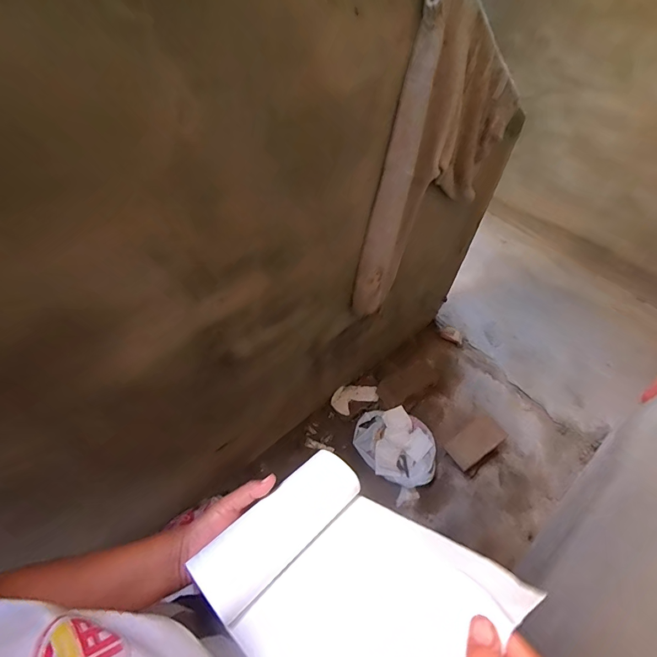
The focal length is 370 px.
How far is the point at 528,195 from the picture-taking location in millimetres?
2321

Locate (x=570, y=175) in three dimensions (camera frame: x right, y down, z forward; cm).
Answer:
(140.6, -88.8, 213.8)

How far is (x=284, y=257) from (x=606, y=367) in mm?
1819

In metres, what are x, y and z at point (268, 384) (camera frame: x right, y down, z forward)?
(-0.188, 0.176, 1.149)

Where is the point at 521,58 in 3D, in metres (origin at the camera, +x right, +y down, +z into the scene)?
(1.056, -1.482, 2.018)

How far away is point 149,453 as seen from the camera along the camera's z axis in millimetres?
933

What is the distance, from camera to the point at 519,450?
1599 mm

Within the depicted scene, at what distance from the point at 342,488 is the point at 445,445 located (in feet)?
3.924

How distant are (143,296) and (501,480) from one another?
149.5cm

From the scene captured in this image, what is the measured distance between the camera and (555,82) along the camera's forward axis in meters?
1.991

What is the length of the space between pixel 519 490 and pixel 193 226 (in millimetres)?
1554

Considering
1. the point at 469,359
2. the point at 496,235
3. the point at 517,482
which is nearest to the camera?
the point at 517,482

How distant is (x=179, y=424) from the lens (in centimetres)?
94.3

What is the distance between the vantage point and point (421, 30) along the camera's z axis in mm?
636

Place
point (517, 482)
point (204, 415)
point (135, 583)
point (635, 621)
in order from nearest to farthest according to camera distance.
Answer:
point (135, 583), point (635, 621), point (204, 415), point (517, 482)

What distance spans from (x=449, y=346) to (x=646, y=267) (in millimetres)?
1231

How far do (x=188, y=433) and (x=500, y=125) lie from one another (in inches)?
47.70

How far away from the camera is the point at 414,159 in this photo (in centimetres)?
79.0

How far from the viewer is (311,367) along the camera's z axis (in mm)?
1282

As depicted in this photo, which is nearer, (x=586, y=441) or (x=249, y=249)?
(x=249, y=249)

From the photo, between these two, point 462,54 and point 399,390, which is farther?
point 399,390

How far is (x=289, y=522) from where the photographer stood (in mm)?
420

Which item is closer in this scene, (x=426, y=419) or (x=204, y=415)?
(x=204, y=415)
